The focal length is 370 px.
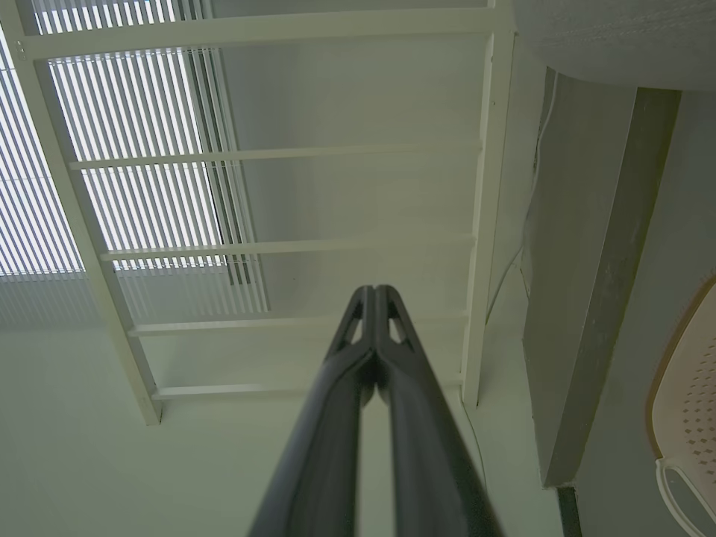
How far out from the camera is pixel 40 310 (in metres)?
1.19

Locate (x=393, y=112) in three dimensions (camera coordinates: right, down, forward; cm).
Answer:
(9.1, -39.8, 92.7)

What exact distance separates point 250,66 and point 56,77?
403 millimetres

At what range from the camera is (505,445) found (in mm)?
934

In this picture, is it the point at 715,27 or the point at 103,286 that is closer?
the point at 715,27

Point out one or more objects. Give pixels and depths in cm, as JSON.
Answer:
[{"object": "laundry basket", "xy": [699, 372], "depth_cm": 41.3}]

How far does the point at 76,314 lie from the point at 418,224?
1155 mm

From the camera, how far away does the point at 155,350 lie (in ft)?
3.58

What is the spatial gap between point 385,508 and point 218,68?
112.6cm

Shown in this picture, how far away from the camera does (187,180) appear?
0.93 m

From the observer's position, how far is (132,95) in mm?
852

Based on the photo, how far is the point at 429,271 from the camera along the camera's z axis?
1080 mm

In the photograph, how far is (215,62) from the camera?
2.734 feet

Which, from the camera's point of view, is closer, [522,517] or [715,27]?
[715,27]

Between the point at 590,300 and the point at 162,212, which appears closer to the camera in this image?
the point at 590,300

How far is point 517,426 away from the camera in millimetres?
951

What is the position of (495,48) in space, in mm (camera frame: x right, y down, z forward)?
(242, -387, 625)

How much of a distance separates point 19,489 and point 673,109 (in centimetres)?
172.8
